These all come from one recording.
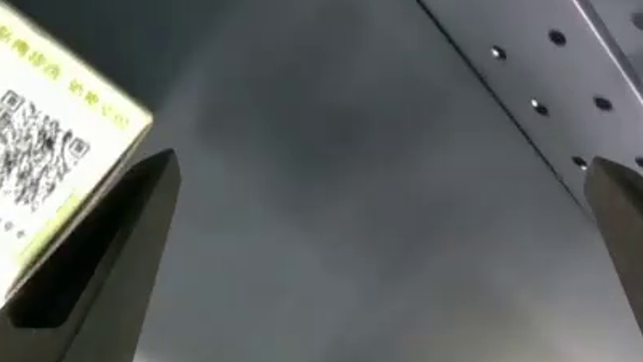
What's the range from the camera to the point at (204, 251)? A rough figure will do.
17 centimetres
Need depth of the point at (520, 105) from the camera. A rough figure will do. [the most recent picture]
18 centimetres
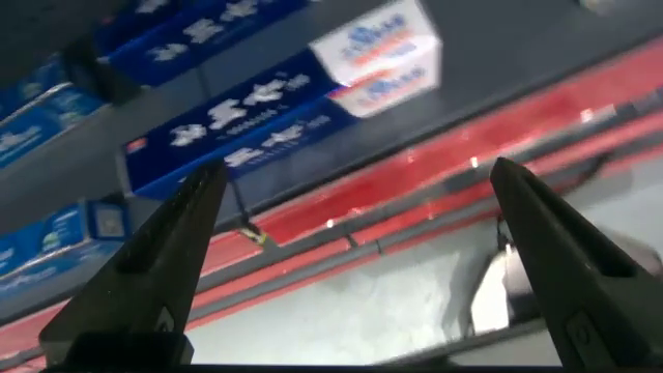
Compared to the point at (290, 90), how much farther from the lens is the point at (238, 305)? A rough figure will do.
87 centimetres
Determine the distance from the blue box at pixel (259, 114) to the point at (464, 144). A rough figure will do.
15 centimetres
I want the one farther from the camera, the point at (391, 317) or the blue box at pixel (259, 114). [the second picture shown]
the point at (391, 317)
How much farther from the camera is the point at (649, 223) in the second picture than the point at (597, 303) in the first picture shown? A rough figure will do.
73 centimetres
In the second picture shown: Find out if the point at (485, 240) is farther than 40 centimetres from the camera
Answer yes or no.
yes
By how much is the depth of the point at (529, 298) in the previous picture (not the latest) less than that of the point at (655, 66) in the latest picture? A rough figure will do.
3 centimetres
